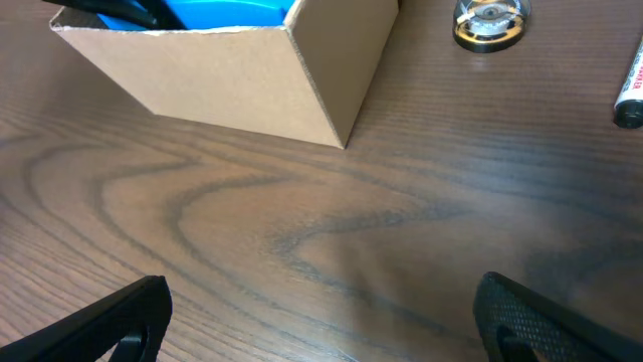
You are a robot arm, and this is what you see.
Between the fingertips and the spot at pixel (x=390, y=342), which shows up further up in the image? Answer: the fingertips
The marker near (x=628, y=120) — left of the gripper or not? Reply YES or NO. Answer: NO
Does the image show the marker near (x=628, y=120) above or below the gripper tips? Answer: above
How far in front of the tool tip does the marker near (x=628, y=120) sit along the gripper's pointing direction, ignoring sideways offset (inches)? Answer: 3.7in
